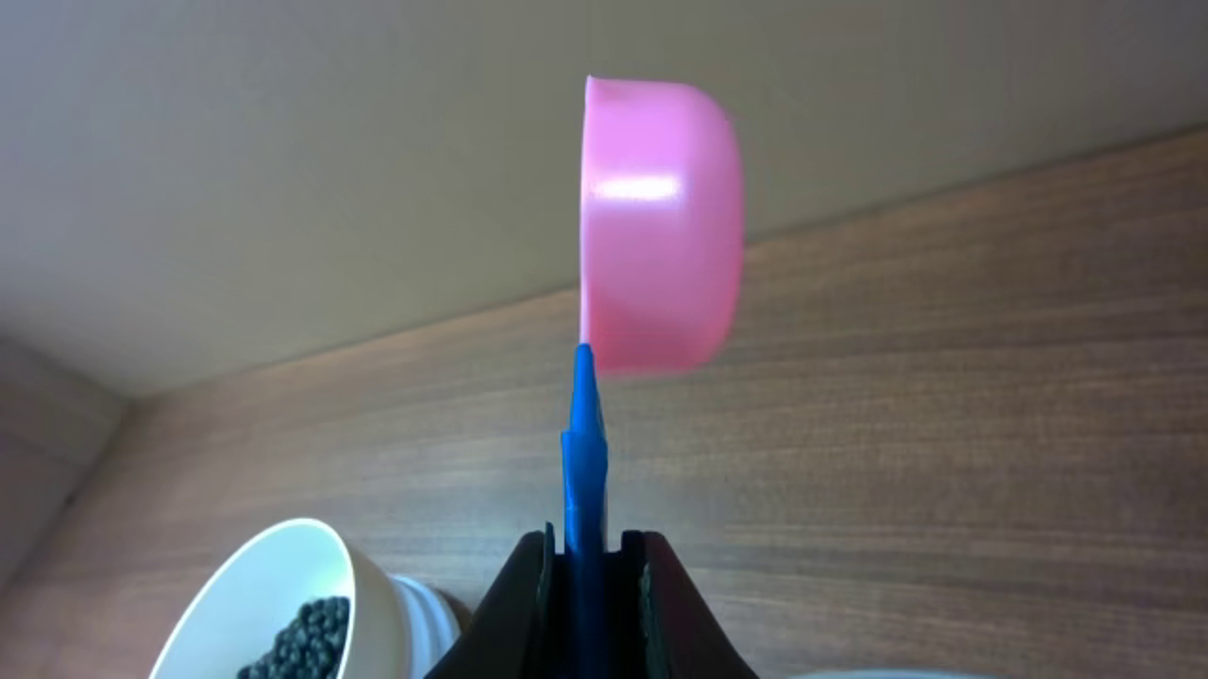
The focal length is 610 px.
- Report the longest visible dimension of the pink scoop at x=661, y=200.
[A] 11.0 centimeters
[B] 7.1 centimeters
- B
